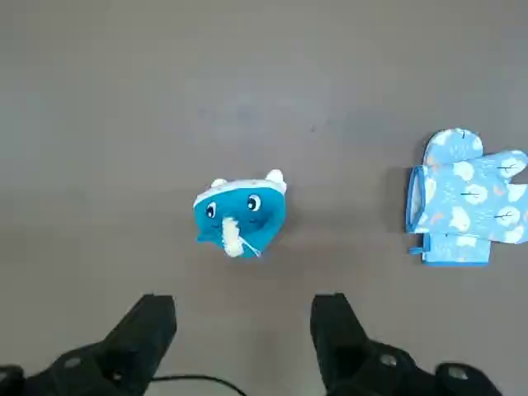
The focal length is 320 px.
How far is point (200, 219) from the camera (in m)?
0.461
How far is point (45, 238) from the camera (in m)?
0.625
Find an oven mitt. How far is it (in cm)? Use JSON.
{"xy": [466, 198], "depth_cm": 58.3}
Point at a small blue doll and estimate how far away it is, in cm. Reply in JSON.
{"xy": [240, 216], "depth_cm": 43.1}
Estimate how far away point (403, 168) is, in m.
0.607
